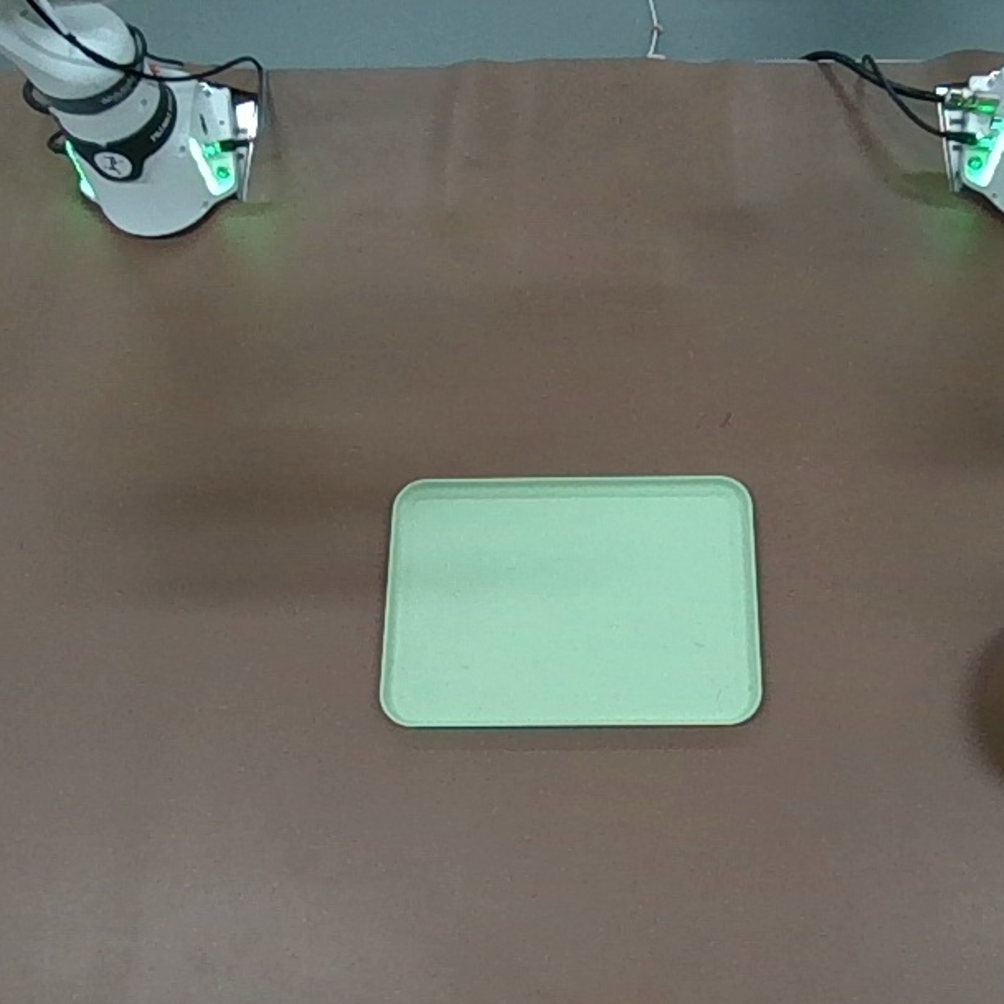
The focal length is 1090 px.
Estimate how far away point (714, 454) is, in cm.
118.8
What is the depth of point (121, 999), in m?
1.005
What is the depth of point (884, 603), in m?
1.124
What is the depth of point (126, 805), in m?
1.066
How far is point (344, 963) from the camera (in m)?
1.013
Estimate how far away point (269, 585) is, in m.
1.148
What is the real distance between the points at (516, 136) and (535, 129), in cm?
2.6
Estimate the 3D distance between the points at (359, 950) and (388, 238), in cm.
80.2
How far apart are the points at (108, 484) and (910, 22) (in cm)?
212.7
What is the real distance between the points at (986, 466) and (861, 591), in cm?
20.9
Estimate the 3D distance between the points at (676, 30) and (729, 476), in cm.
171.9
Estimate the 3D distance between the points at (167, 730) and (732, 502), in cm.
62.6
